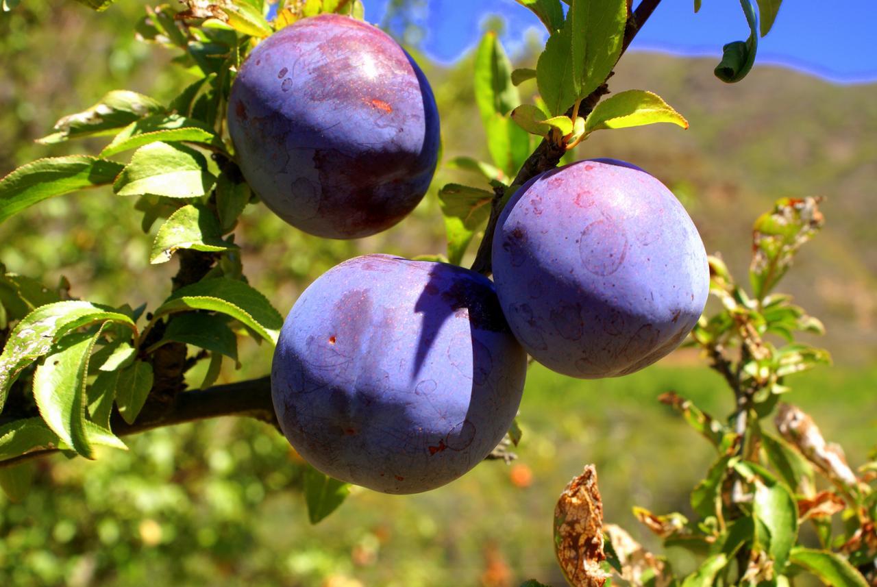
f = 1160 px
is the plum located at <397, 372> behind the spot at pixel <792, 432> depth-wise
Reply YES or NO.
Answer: NO
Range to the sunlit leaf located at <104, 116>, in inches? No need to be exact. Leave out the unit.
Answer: 11
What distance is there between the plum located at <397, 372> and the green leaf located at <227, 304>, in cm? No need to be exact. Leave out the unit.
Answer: 4
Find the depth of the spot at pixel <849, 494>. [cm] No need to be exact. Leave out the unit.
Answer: 32
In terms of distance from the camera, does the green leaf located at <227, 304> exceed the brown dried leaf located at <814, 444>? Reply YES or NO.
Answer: NO
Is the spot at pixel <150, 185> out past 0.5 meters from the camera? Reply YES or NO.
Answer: NO
